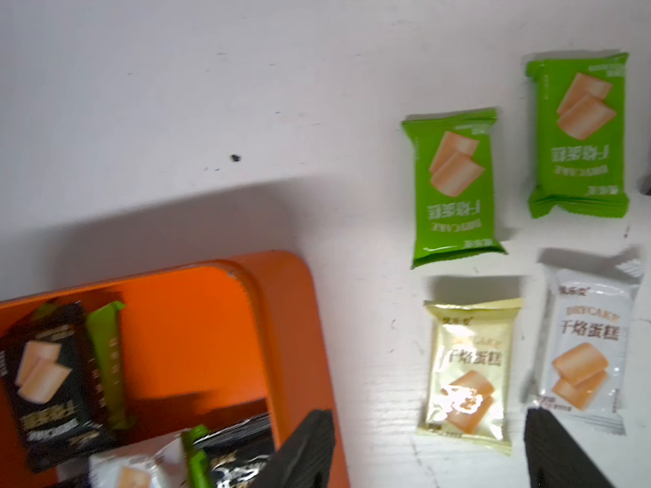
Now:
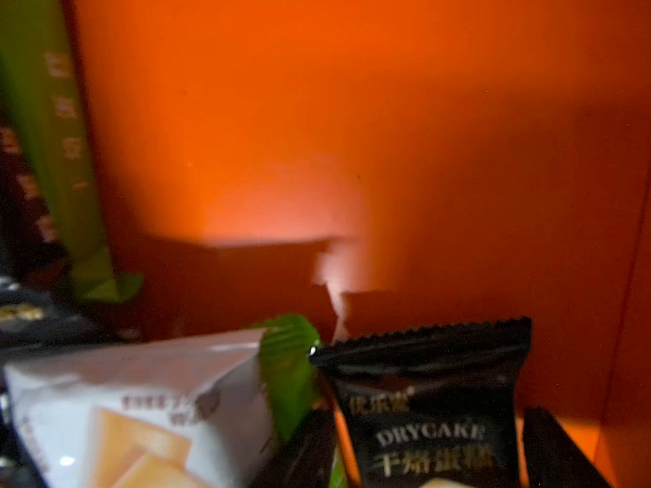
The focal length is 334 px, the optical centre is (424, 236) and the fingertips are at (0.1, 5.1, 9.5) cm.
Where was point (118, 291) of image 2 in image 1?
[127, 424]
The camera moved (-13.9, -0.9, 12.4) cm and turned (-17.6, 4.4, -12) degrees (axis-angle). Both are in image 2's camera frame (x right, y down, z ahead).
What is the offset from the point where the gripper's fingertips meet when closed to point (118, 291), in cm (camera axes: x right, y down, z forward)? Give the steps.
Match in image 1: (127, 424)
Lens distortion: small, but non-square pixels can throw off triangulation
Estimated depth ≈ 8.4 cm
Right of the camera = (x - centre x) * depth / focal length = (118 - 424) * 8.4 / 334 = -7.7 cm
Down from the camera = (y - centre y) * depth / focal length = (291 - 236) * 8.4 / 334 = 1.4 cm
Offset = (right, down, depth) - fingertips = (-7.7, 1.4, 8.4) - (0.1, 5.1, 9.5) = (-7.8, -3.7, -1.1) cm
Between the fingers? no
